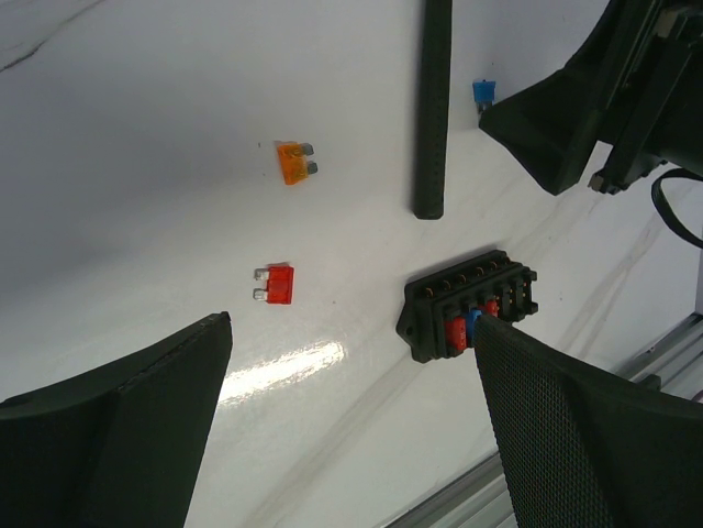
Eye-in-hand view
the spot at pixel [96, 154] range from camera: 16 cm.
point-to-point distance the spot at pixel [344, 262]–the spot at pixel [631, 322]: 40 cm.
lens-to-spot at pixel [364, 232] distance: 24 cm.
